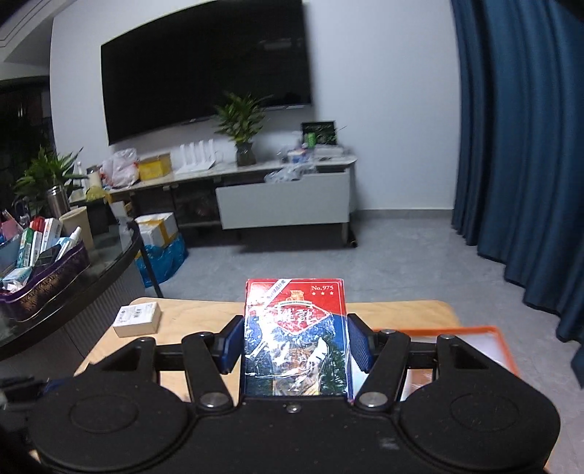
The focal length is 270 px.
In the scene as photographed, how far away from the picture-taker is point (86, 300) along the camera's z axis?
1.305ft

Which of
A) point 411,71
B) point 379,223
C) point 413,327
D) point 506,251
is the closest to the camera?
point 413,327

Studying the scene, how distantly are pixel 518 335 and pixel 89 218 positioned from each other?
57.99 inches

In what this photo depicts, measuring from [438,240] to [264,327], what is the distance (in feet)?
4.970

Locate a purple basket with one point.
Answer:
(40, 292)

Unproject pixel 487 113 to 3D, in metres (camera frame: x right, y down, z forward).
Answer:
(0.950, -0.712, 0.941)

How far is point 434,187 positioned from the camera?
4.935 ft

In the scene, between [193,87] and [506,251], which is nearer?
[506,251]

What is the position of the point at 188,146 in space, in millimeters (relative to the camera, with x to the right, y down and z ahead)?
(-645, -673, 1450)

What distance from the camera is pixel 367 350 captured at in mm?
97

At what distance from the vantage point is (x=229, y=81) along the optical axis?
4.054 feet

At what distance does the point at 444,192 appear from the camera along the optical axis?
1506mm

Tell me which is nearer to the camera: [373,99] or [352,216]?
[373,99]

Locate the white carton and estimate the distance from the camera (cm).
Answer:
(138,318), 37.6 cm

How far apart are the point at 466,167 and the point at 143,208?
1832mm

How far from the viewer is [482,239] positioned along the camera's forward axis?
3.808 ft

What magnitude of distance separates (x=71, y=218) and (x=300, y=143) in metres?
1.278

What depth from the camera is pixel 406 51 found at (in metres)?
1.099

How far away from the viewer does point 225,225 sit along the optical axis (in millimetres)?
1248
